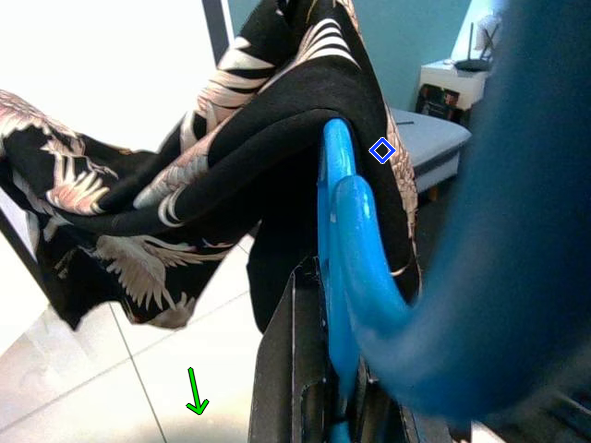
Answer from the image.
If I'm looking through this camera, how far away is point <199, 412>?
36.3 in
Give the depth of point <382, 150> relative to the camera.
3.8 in
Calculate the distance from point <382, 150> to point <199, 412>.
40.0 in
